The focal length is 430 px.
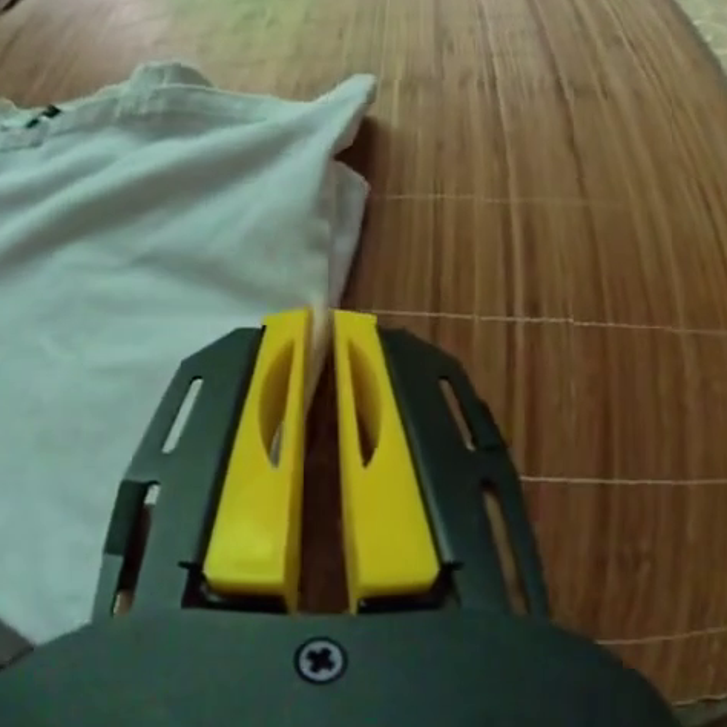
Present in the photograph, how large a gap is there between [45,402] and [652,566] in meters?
0.303

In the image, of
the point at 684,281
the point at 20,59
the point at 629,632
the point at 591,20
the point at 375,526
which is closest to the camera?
the point at 375,526

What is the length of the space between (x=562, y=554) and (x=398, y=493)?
0.122m

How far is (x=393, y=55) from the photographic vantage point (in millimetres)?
246

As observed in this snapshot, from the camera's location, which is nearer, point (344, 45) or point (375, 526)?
point (375, 526)

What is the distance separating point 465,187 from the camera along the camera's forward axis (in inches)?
8.19

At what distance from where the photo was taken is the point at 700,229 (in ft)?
0.599

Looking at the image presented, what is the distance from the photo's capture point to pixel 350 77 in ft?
0.801

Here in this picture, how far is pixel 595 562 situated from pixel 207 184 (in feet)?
0.873

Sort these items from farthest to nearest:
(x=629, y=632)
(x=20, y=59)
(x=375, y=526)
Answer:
(x=20, y=59) > (x=629, y=632) > (x=375, y=526)

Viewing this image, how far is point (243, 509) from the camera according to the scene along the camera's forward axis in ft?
0.227

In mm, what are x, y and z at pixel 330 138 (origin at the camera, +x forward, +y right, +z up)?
(204, -16, 118)

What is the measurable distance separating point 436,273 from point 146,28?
1.276 feet

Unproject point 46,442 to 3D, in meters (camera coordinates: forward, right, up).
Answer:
(0.184, -0.165, -0.044)

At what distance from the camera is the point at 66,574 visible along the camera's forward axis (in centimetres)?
16.1

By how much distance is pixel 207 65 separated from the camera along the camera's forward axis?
0.267 m

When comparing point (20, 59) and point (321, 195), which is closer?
point (321, 195)

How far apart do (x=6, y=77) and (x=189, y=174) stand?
0.423m

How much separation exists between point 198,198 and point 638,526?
26.9 centimetres

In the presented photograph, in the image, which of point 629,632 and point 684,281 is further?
point 684,281

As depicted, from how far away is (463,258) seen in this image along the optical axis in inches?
7.76

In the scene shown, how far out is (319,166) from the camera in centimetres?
20.0

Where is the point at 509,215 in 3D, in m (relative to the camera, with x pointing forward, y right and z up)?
(0.200, 0.074, 0.073)
